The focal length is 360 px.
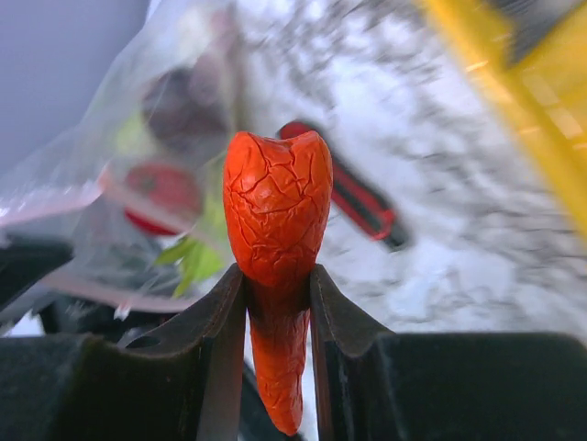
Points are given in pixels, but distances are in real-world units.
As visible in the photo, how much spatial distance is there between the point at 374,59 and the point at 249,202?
0.784 feet

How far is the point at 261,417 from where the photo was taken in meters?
0.398

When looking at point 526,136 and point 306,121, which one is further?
point 306,121

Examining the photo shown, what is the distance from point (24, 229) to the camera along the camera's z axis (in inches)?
9.57

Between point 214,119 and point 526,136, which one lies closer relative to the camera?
point 526,136

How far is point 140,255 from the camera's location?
358 mm

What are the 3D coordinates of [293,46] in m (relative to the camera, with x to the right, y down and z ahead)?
(-0.002, -0.168, 0.343)

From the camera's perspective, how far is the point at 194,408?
61 millimetres

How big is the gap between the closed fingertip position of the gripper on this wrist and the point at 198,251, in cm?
19.5

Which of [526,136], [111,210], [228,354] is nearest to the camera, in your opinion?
[228,354]

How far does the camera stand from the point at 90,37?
0.527 meters

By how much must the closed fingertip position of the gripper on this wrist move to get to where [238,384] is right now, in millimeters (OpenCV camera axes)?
(-10, 27, -46)

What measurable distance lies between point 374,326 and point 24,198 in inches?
8.82

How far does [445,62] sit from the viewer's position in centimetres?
25.7

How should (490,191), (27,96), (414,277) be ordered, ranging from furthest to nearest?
(27,96), (414,277), (490,191)

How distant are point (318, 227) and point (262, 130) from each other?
28.5 cm

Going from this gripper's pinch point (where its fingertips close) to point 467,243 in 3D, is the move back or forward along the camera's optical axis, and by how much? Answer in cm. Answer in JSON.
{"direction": "forward", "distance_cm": 10.8}

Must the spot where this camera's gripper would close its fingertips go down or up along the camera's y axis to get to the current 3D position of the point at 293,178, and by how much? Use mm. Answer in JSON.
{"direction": "up", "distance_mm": 32}

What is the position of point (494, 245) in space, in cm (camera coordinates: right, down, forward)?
(13.7, 1.6, 24.6)

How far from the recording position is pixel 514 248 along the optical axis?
239mm

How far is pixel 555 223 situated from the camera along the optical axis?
0.223m

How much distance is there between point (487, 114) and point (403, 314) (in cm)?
16.3

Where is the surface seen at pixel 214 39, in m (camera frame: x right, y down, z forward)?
(-0.096, -0.213, 0.419)

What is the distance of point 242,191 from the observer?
0.341 ft

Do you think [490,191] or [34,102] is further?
[34,102]

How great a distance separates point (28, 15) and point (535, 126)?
1.962 feet
